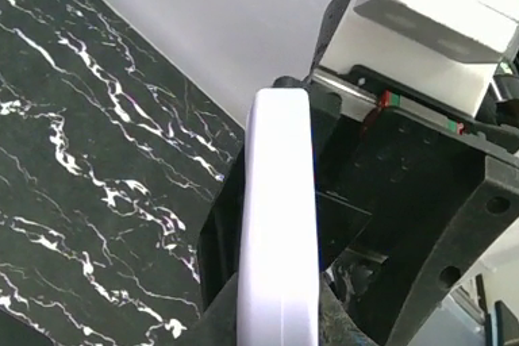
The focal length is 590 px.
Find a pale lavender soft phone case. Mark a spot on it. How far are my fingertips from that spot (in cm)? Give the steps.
Where the fingertips would meet: at (280, 280), depth ≈ 14.9 cm
Pale lavender soft phone case: at (279, 192), depth ≈ 10.2 cm
Forward = object depth - fingertip depth = 10.2 - 14.9 = -4.7 cm
Right of the fingertips ≈ 0.1 cm
Down from the fingertips ≈ -2.1 cm
Straight-line distance = √(forward² + right² + down²) = √((-4.7)² + 0.1² + (-2.1)²) = 5.1 cm
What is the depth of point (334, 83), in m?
0.20
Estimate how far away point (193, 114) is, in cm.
71.7
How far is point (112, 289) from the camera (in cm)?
50.7
